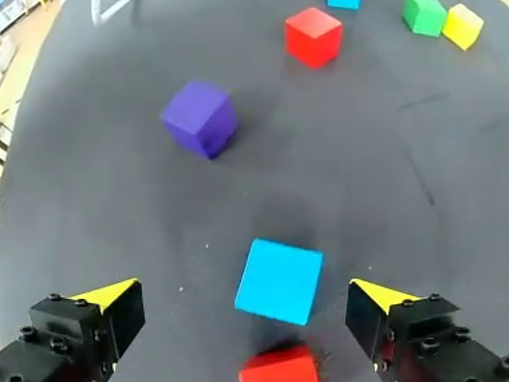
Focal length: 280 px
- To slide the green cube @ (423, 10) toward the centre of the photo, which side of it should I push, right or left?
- Right.
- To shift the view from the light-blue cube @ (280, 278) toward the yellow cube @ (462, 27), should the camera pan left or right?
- Right.
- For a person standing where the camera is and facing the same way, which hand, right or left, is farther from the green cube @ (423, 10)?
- Left.
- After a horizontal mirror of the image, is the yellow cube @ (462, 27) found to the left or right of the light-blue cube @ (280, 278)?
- Left.
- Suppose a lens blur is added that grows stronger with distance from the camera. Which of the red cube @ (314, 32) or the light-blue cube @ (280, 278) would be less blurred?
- The light-blue cube.
